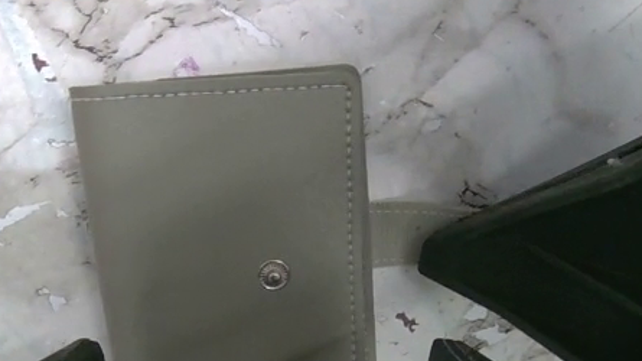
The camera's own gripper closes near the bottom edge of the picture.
The narrow strap at (396,231) sits three inches from the gripper's fingertips.
The approach-axis offset between the TCP and the small metal snap stud at (270,273) is one inch.
